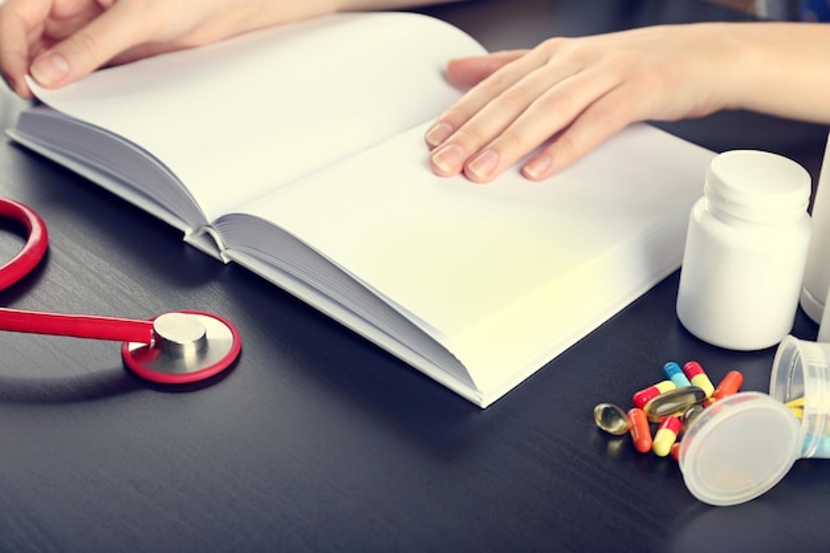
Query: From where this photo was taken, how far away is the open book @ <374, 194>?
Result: Roughly 77.2 centimetres
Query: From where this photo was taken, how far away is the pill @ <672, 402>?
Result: Roughly 66.7 centimetres
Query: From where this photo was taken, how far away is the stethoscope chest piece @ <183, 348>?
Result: Roughly 69.4 centimetres
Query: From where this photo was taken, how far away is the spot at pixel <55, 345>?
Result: Roughly 70.4 centimetres
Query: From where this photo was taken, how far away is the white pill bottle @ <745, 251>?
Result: Roughly 69.2 centimetres
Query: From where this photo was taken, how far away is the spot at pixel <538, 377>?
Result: Roughly 69.8 centimetres
